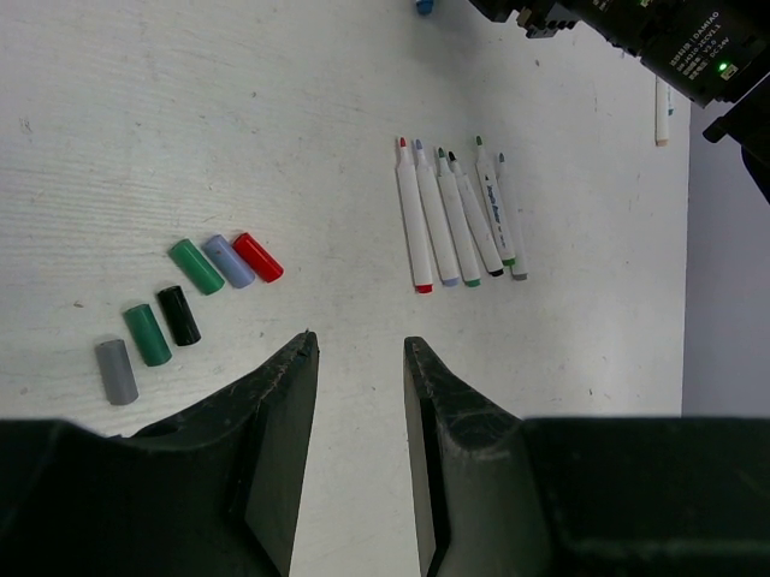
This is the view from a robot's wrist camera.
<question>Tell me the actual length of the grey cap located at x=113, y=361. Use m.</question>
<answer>0.032 m</answer>
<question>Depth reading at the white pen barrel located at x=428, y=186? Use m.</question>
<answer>0.344 m</answer>
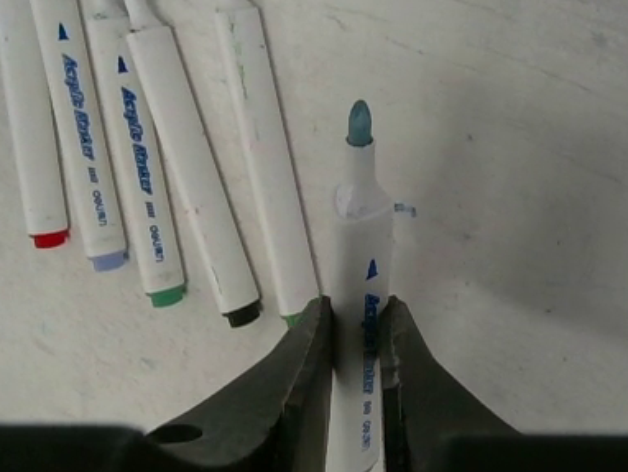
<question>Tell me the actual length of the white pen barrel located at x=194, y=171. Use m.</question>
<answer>0.086 m</answer>
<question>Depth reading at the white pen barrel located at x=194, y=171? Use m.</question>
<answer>0.190 m</answer>
